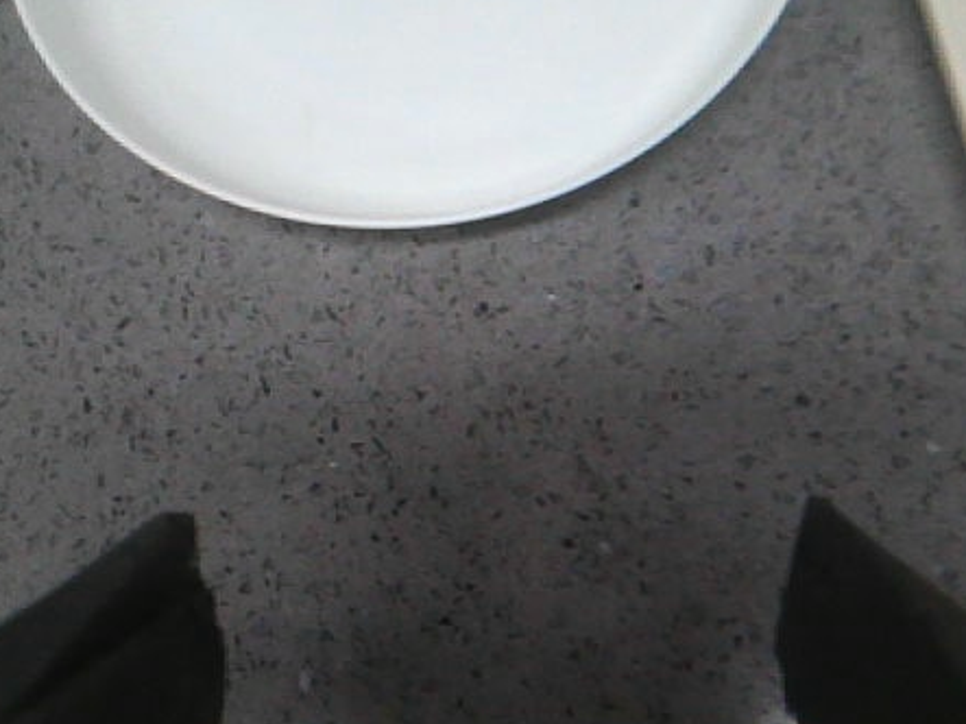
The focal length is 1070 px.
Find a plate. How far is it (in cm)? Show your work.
Position in the image: (369, 51)
Edge pixels: (40, 52), (753, 52)
Size in pixels = 753 - 40 = 713 px
Actual size ≈ 15.3 cm
Distance from the camera = focal length · actual size / size in pixels = 1070 · 15.3 / 713 = 23.0 cm
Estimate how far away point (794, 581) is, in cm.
11.1
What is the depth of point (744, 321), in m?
0.223
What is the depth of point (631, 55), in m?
0.242
